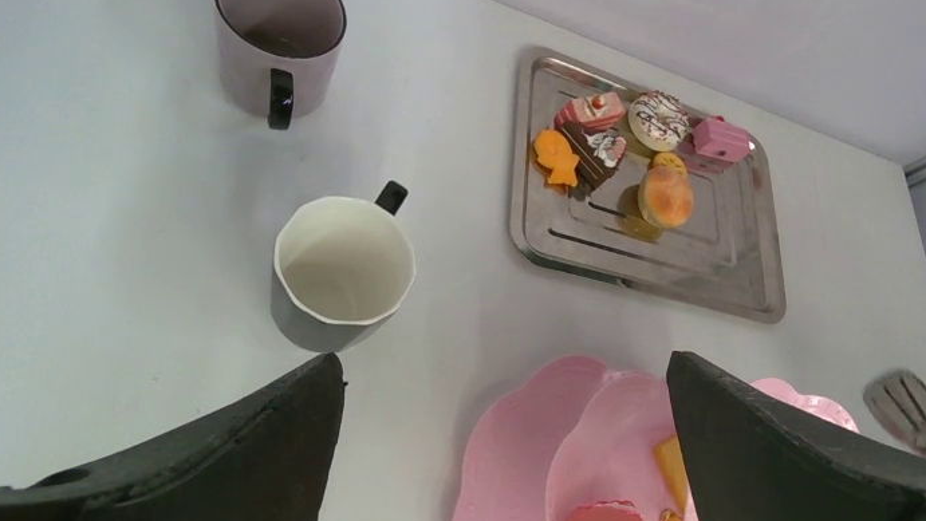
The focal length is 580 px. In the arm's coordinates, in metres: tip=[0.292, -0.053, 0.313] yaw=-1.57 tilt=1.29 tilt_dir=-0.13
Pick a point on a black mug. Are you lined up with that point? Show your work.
Black mug: pixel (341, 273)
Spot straight below the gripper: (327, 468)
Offset right in the image ~ -0.010 m, after correcting for the viewing angle (in raw pixels, the point is right of the landing spot)
Offset up in the image ~ 0.137 m
Image right, in the arm's axes = (cos(yaw), sin(yaw)) = (cos(-1.57), sin(-1.57)) = (0.001, -1.000)
Image up, in the arm's axes = (-sin(yaw), cos(yaw)) = (1.000, 0.001)
Move = offset right * image right + offset up * image up = -0.010 * (0.001, -1.000) + 0.137 * (1.000, 0.001) = (0.137, 0.010) m
Goal = tip + move = (0.292, -0.053) + (0.137, 0.010) = (0.429, -0.043) m
Length of the move = sqrt(0.137**2 + 0.010**2) = 0.137 m
Lined up (within 0.02 m)? 0.137 >= 0.02, so no
